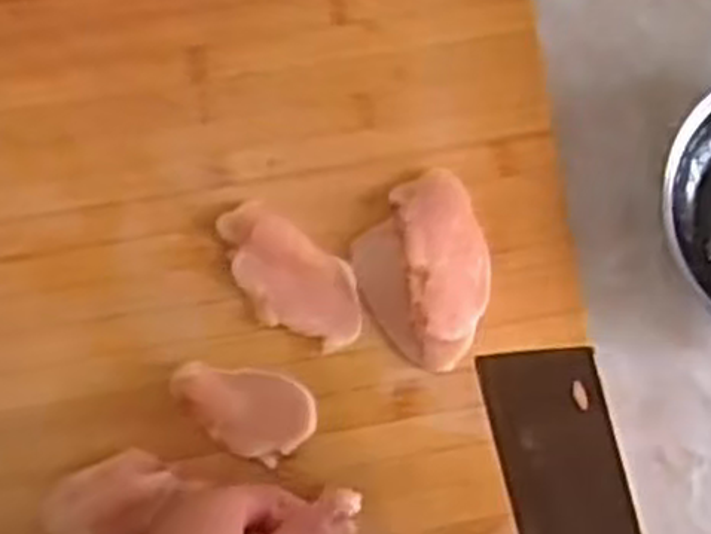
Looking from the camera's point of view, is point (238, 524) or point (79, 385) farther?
point (79, 385)

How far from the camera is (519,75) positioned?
56.9 cm

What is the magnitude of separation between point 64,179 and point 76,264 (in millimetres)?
43

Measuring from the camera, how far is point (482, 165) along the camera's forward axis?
56.2 centimetres

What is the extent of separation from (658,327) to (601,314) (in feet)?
0.102

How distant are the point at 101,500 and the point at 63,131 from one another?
0.604 ft

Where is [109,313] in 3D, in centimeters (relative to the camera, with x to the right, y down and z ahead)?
(-12.1, 2.3, 56.1)

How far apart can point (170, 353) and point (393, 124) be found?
160 mm

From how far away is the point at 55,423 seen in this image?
55.6cm

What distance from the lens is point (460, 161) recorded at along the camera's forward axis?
564mm

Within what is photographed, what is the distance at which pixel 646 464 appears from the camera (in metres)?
0.577

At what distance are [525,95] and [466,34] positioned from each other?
0.044 meters

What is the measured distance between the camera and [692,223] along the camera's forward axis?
570 mm

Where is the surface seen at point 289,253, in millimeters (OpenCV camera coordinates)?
(-32, -7, 556)

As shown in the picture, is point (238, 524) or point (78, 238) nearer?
point (238, 524)

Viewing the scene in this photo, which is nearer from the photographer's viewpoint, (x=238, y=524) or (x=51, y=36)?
(x=238, y=524)

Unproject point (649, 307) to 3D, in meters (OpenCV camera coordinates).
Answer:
(0.157, 0.021, 0.588)

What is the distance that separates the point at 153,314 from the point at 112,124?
0.099 m

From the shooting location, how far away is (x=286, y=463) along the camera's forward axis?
1.820 ft

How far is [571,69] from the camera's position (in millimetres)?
594

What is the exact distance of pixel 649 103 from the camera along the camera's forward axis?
1.946ft
